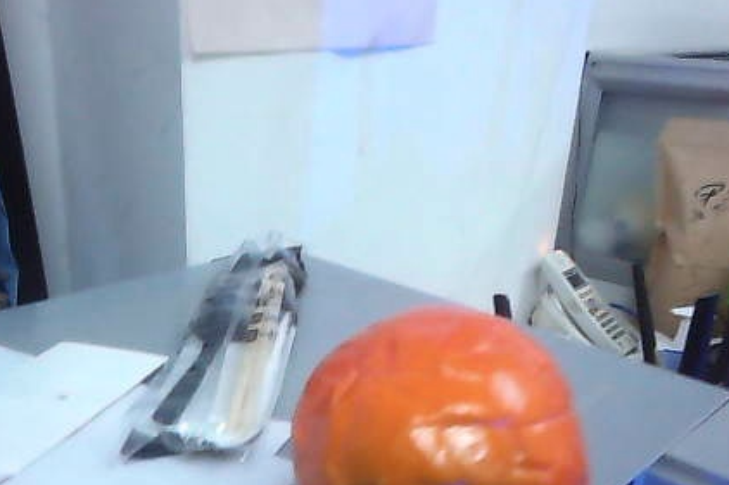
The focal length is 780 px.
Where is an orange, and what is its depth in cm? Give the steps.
Position in the image: (441, 463)
Edges: (297, 484), (582, 437)
Span in pixels = sqrt((582 - 297)^2 + (484 - 437)^2) = 289 px
Real span: about 7.0 cm
Depth = focal length * real span / span in pixels = 780 * 7.0 / 289 = 18.9 cm
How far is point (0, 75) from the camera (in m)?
0.533
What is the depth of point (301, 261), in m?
0.451
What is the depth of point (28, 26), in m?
0.673
